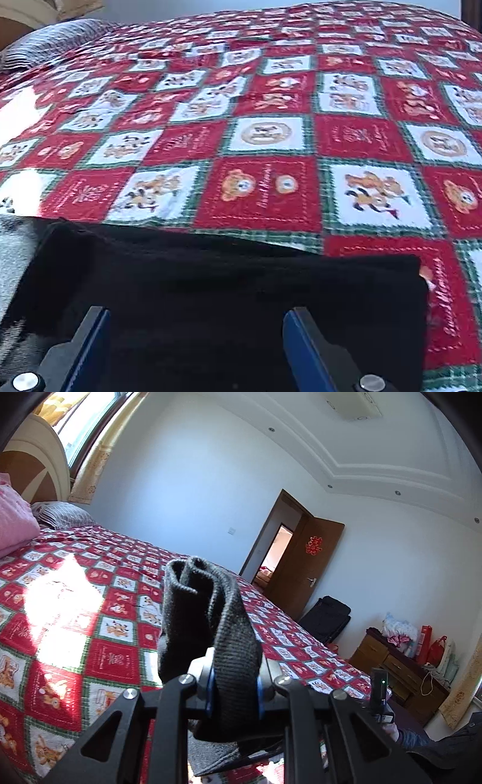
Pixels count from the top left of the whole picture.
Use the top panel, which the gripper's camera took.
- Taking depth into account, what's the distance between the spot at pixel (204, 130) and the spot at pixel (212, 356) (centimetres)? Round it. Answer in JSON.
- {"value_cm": 28}
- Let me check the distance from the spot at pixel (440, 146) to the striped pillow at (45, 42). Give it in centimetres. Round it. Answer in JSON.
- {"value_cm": 138}
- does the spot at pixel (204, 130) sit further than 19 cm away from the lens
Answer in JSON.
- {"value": true}
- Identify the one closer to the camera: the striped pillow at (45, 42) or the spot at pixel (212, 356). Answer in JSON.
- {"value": "spot at pixel (212, 356)"}
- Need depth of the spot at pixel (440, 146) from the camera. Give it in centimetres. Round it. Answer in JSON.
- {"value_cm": 32}
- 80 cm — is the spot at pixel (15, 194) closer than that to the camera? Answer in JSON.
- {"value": true}
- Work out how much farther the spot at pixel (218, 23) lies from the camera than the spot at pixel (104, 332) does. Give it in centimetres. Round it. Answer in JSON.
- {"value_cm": 93}
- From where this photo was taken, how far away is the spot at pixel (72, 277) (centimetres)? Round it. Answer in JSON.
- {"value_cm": 20}
